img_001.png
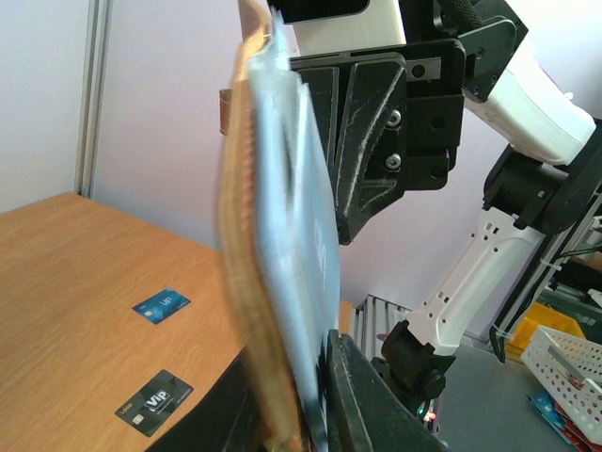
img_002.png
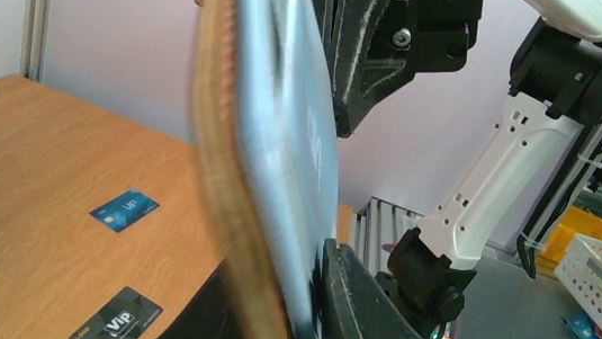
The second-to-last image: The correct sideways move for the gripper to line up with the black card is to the left.
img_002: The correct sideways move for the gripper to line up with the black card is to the left.
